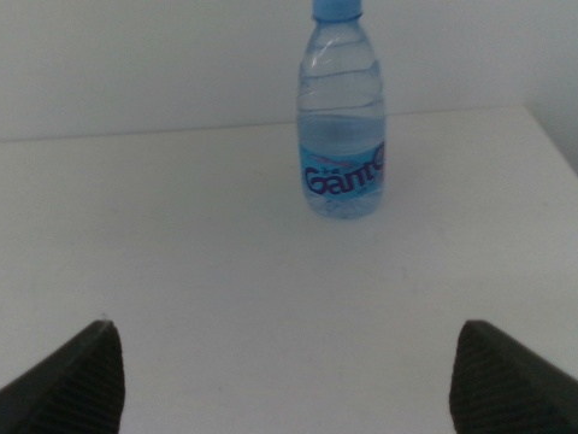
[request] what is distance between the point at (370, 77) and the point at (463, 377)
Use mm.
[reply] 300
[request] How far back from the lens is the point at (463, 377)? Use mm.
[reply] 115
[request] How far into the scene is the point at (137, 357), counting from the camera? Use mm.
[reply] 331
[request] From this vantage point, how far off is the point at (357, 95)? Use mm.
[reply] 382
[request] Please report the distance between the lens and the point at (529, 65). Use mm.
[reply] 548
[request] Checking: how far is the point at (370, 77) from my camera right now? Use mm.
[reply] 384
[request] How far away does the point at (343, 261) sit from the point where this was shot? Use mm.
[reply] 396
